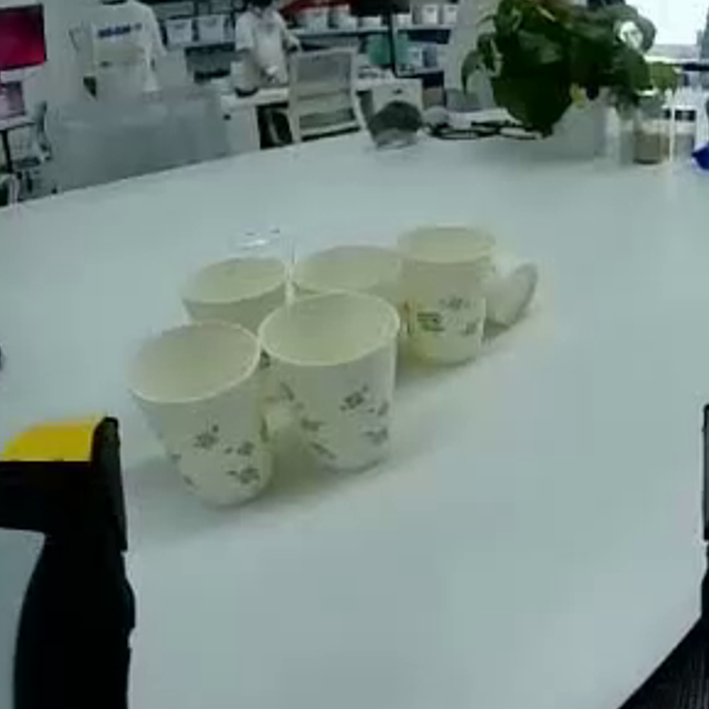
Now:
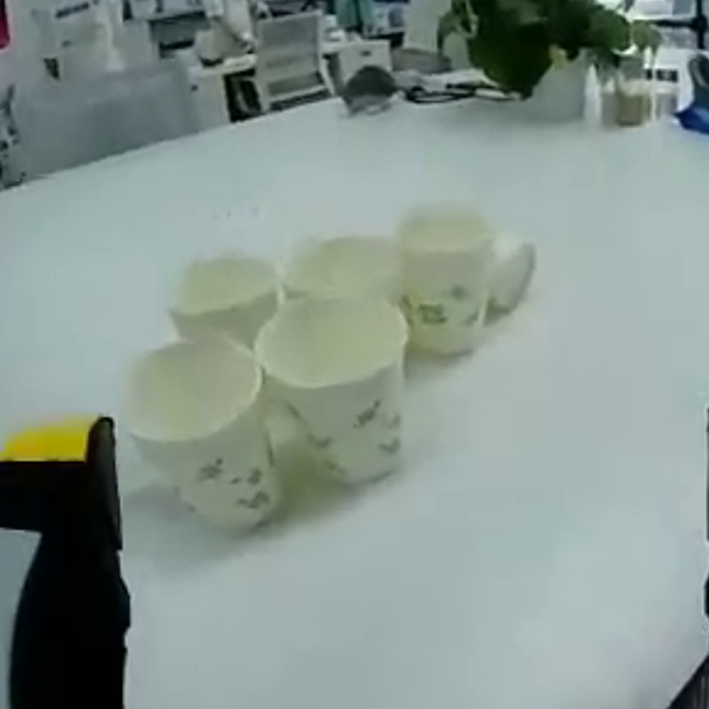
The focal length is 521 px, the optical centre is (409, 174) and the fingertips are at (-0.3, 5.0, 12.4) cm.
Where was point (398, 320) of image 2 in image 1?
[392, 315]
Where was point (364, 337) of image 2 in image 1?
[359, 328]
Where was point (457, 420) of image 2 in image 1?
[453, 420]
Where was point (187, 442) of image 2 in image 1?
[185, 405]
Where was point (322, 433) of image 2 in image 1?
[313, 416]
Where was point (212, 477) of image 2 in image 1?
[207, 446]
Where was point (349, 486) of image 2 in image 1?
[339, 472]
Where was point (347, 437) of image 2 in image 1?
[336, 421]
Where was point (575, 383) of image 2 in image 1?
[567, 394]
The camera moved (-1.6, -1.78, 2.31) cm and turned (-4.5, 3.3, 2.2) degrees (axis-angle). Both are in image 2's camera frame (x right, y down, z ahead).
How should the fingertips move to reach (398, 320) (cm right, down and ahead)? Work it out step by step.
Same point in image 1: (392, 315)
Lens distortion: small
With the camera's turn undone = (392, 315) rotated by (4.5, -3.3, -2.2) degrees = (367, 273)
Parallax in y = 273 - 320 = -47 px
Pixels from centre = 273 - 174 = 99 px
Depth = (focal length * move down - pixels from centre * move ahead) / parallax = (521 * (-1.78) - 99 * 2.31) / (-47) = (-927.38 - 228.69) / (-47) = -1156.07 / (-47) = 24.6 cm
Right of the camera ~ -0.5 cm
Down from the camera ~ 7.1 cm
Offset = (right, down, depth) - fingertips = (-0.5, 7.1, 24.6) - (-0.3, 5.0, 12.4) = (-0.2, 2.1, 12.2) cm
Between the fingers? no
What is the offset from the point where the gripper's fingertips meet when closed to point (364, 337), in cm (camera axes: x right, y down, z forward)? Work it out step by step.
Same point in image 1: (359, 328)
Lens distortion: small
With the camera's turn undone = (359, 328) rotated by (4.5, -3.3, -2.2) degrees = (335, 288)
Parallax in y = 288 - 337 = -49 px
Pixels from centre = 288 - 174 = 114 px
Depth = (focal length * move down - pixels from centre * move ahead) / parallax = (521 * (-1.78) - 114 * 2.31) / (-49) = (-927.38 - 263.34) / (-49) = -1190.72 / (-49) = 24.3 cm
Right of the camera ~ -2.2 cm
Down from the camera ~ 7.9 cm
Offset = (right, down, depth) - fingertips = (-2.2, 7.9, 24.3) - (-0.3, 5.0, 12.4) = (-1.9, 2.9, 11.9) cm
Between the fingers? no
